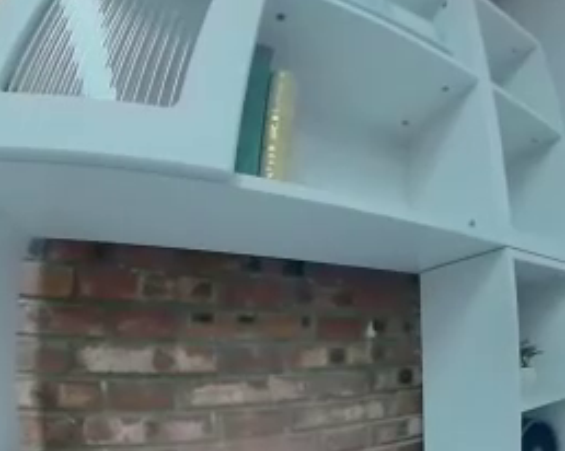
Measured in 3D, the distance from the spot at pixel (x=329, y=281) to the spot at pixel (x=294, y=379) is 219 mm.
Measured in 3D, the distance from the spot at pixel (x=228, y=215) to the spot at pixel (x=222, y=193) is 62 mm.
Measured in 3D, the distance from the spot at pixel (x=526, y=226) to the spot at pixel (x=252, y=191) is 700 mm.
